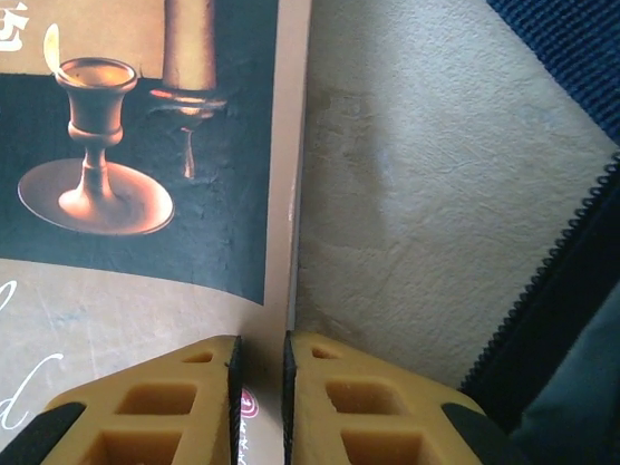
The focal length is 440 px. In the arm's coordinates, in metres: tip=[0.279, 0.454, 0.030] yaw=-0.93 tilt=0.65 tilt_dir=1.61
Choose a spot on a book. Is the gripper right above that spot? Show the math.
Book: pixel (105, 86)
Spot straight below the gripper: (269, 361)
Offset right in the picture ≈ -0.031 m
Offset up in the picture ≈ 0.058 m
Picture right, in the arm's axes = (cos(yaw), sin(yaw)) = (cos(-0.93), sin(-0.93)) = (0.598, -0.802)
Picture up, in the arm's axes = (-sin(yaw), cos(yaw)) = (0.802, 0.598)
Move = offset right × picture right + offset up × picture up = -0.031 × (0.598, -0.802) + 0.058 × (0.802, 0.598) = (0.028, 0.060) m
Goal = tip + move = (0.279, 0.454) + (0.028, 0.060) = (0.307, 0.514) m
Distance to move = √(0.028² + 0.060²) = 0.066 m
Lined up (within 0.02 m)? 0.066 ≥ 0.02, so no
